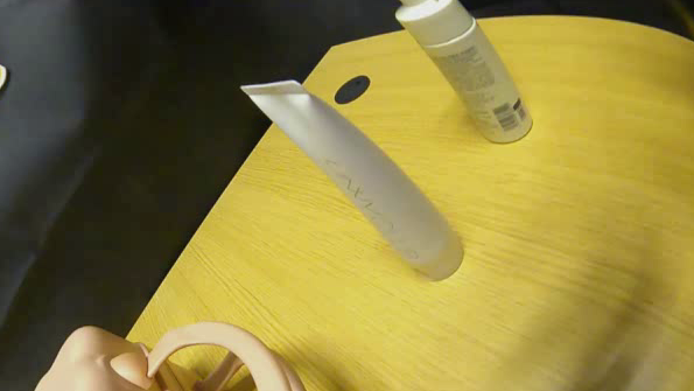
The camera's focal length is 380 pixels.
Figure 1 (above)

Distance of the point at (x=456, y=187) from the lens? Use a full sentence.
Seen from the camera, the point at (x=456, y=187) lies at a depth of 297 millimeters.
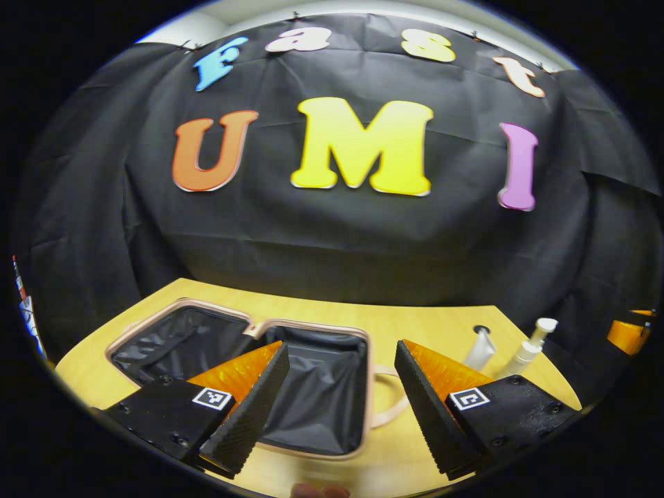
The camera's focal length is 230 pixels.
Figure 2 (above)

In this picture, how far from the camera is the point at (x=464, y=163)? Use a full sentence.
The camera sees the point at (x=464, y=163) at a depth of 446 millimeters.
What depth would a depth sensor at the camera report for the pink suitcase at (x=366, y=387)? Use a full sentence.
The distance between the lens and the pink suitcase at (x=366, y=387) is 257 millimeters.
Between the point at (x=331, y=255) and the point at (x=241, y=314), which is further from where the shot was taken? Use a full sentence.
As for the point at (x=241, y=314) and the point at (x=331, y=255), the farther away is the point at (x=331, y=255).
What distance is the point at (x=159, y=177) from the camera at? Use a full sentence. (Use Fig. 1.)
Looking through the camera, the point at (x=159, y=177) is about 401 millimeters away.
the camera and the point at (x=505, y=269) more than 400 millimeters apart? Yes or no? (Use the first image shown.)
no
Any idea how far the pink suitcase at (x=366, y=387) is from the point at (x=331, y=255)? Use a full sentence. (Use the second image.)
Measured in 3D, the distance from the pink suitcase at (x=366, y=387) to the point at (x=331, y=255) is 373 millimeters.
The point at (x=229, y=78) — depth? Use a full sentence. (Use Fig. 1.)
Relative to the camera, the point at (x=229, y=78) sits at a depth of 441 millimeters.
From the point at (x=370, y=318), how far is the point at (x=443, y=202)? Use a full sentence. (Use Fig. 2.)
The estimated distance from the point at (x=443, y=202) to the point at (x=370, y=318) is 381 millimeters.
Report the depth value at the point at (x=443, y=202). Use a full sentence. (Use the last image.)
Relative to the camera, the point at (x=443, y=202) sits at a depth of 483 millimeters.
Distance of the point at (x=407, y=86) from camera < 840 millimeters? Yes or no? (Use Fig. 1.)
yes
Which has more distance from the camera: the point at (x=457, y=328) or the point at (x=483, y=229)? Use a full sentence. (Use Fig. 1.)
In terms of distance to the camera, between the point at (x=483, y=229) and the point at (x=457, y=328) the larger belongs to the point at (x=483, y=229).
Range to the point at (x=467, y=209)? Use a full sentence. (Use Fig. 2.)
Relative to the camera, the point at (x=467, y=209) sits at a depth of 477 millimeters.
